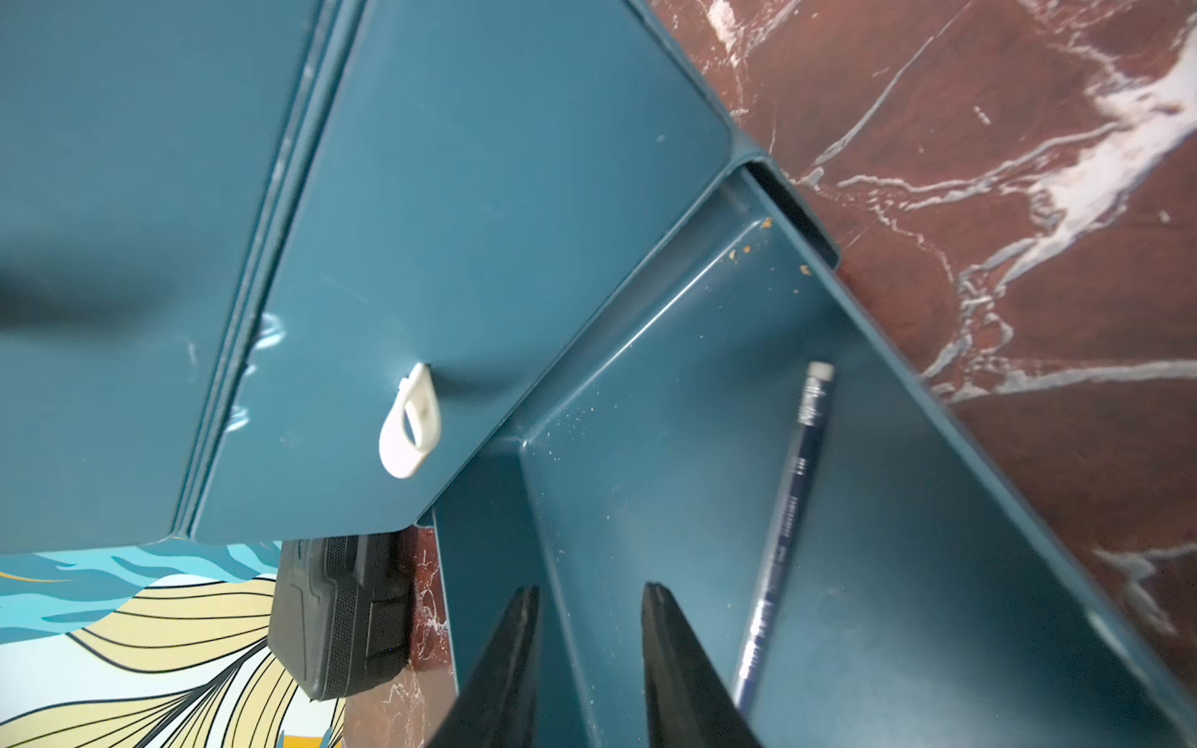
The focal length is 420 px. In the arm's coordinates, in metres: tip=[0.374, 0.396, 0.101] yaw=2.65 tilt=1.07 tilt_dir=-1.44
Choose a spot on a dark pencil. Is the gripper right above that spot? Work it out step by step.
Dark pencil: at (786, 510)
Spot straight below the gripper: (756, 580)
Gap right in the image ≈ 0.014 m
Gap up in the image ≈ 0.021 m
Image right, in the arm's axes = (cos(yaw), sin(yaw)) = (cos(2.65), sin(2.65)) = (-0.882, 0.472)
Image up, in the arm's axes = (-sin(yaw), cos(yaw)) = (-0.472, -0.882)
Move = gap right × image right + gap up × image up = 0.014 × (-0.882, 0.472) + 0.021 × (-0.472, -0.882) = (-0.022, -0.012) m
Goal = tip + move = (0.374, 0.396) + (-0.022, -0.012) = (0.352, 0.384) m
Distance to move = √((-0.022)² + (-0.012)²) = 0.025 m
Lined up (within 0.02 m)? 0.025 ≥ 0.02, so no
